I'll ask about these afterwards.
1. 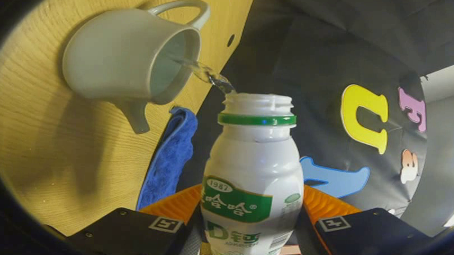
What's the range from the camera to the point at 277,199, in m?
0.079 m.
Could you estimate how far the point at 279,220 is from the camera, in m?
0.083 m.
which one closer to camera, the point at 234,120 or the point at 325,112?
The point at 234,120.
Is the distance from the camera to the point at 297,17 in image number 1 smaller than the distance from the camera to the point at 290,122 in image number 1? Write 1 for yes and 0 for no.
0
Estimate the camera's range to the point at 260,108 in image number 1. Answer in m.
0.084 m.
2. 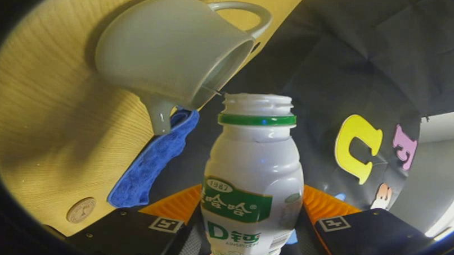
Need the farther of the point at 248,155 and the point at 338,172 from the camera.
The point at 338,172.
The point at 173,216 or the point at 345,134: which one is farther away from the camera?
The point at 345,134.
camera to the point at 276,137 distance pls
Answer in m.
0.084 m.
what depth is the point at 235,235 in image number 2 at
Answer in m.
0.083 m.
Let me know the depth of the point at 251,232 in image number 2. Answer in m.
0.080 m.
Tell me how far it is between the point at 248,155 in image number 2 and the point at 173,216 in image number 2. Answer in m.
0.064 m.
